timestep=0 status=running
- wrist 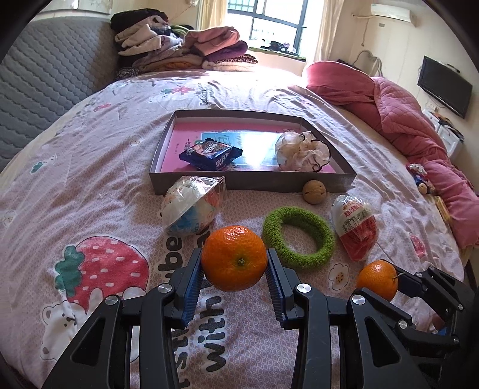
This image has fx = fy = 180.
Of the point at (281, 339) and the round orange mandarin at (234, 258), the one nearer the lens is the round orange mandarin at (234, 258).
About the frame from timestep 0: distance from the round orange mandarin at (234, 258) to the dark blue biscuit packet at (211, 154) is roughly 17 centimetres
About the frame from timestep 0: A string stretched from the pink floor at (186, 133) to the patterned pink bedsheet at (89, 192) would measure 20 centimetres.
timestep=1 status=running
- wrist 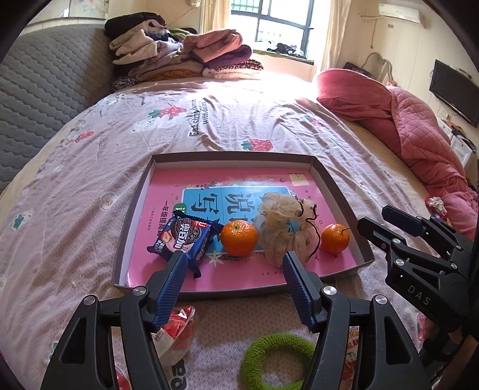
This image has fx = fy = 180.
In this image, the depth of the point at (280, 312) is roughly 16 centimetres.
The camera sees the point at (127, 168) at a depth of 28 centimetres.
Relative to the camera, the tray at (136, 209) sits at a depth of 22 centimetres.
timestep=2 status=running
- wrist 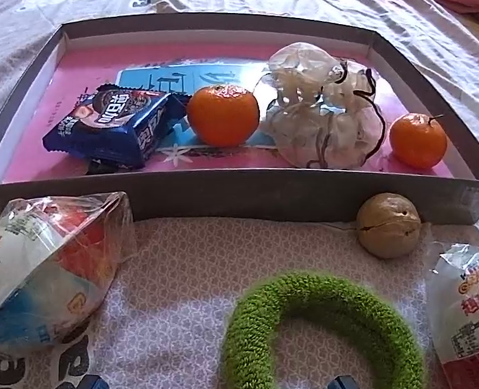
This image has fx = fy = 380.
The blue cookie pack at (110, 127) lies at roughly 19 centimetres from the camera.
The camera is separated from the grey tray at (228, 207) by 18 centimetres.
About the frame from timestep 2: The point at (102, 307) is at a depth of 14 centimetres.
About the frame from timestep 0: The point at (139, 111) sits 38 centimetres from the camera.
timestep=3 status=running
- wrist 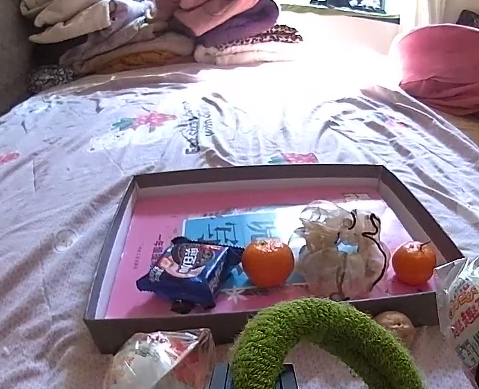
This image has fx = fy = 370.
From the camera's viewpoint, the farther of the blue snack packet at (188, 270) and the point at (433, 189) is the point at (433, 189).
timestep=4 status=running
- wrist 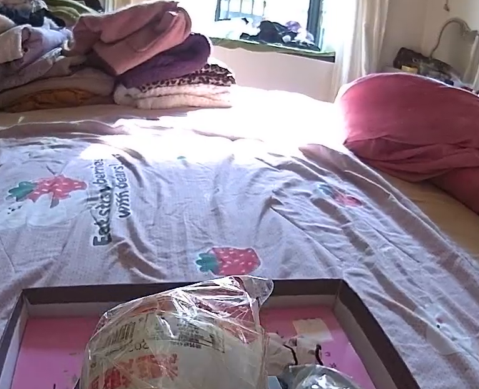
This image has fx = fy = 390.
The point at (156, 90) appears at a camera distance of 111 centimetres.
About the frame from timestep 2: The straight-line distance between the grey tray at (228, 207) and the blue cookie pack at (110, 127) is 7 centimetres.
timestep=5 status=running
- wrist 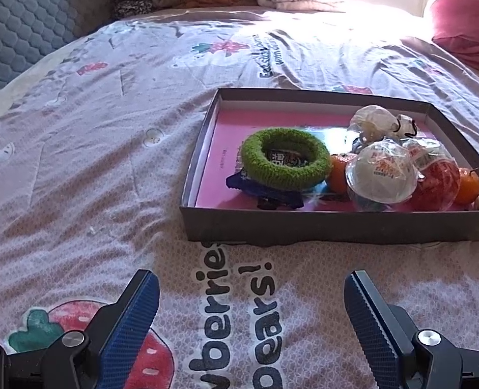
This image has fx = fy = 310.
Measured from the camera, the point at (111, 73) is 50 centimetres away.
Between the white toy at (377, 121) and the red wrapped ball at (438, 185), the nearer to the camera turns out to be the red wrapped ball.
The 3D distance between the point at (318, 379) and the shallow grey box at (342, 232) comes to 11 centimetres.
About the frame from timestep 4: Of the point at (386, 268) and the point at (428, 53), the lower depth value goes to the point at (386, 268).
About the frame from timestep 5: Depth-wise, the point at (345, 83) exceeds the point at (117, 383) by 41 centimetres.
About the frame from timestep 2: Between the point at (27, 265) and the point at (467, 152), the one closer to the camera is the point at (27, 265).
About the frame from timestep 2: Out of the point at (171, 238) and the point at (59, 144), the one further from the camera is the point at (59, 144).
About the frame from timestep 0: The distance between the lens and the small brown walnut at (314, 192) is 22 centimetres.
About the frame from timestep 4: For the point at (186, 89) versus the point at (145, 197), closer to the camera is the point at (145, 197).
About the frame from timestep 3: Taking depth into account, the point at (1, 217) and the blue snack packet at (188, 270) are 29 centimetres apart.
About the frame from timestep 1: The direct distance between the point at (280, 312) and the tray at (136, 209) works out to 21 centimetres.
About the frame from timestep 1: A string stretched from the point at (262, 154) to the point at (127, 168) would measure 24 centimetres.
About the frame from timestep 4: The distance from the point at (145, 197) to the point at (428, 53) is 328 centimetres.
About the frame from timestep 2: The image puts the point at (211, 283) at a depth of 16 centimetres.
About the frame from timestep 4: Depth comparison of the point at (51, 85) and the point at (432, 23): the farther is the point at (432, 23).
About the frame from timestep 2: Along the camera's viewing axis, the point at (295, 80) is 22 centimetres out.
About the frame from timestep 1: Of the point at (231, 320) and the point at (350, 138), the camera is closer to the point at (231, 320).
